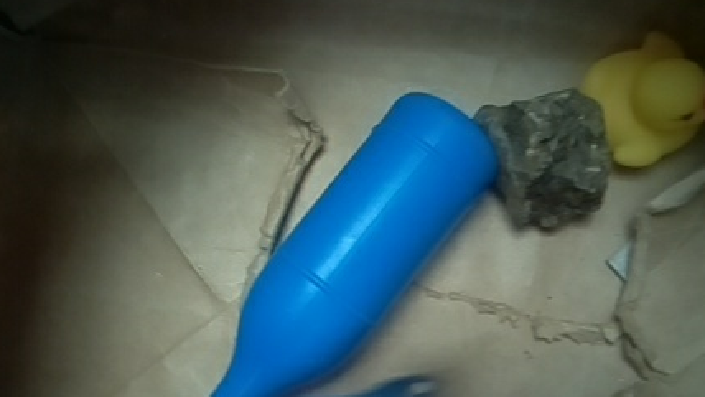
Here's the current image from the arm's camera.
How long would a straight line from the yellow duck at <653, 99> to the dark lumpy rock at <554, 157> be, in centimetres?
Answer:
3.0 cm
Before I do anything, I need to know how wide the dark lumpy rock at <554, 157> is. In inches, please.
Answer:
1.1 in
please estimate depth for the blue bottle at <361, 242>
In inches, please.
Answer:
5.2 in
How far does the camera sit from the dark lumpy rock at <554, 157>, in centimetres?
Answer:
13.2 cm
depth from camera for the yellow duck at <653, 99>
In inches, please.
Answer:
5.2 in
